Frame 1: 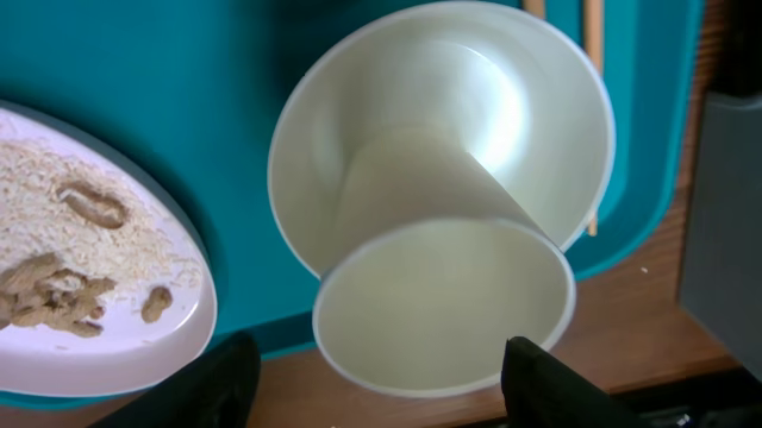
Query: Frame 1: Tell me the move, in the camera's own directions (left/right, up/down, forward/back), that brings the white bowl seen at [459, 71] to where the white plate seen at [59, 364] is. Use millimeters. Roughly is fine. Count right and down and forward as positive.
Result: (-227, 147, 84)
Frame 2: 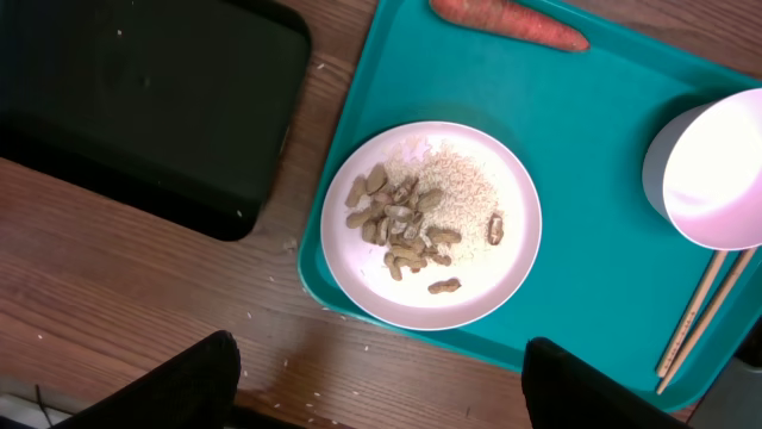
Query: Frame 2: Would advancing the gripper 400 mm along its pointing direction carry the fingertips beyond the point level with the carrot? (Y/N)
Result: Y
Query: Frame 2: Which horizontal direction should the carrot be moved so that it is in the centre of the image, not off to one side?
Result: left
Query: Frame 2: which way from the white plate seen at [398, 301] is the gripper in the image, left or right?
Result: left
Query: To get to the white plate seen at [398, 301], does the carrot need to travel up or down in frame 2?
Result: down
